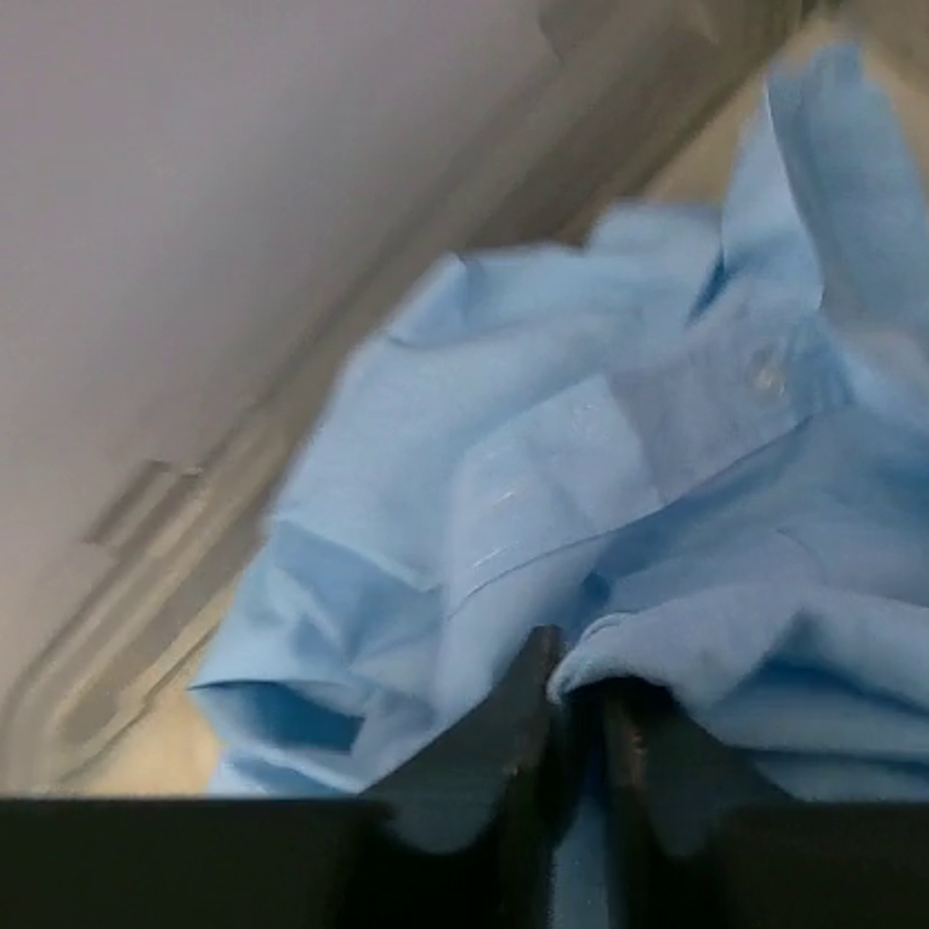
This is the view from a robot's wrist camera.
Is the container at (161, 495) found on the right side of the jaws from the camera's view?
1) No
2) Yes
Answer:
1
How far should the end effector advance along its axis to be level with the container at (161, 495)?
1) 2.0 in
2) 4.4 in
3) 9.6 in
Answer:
2
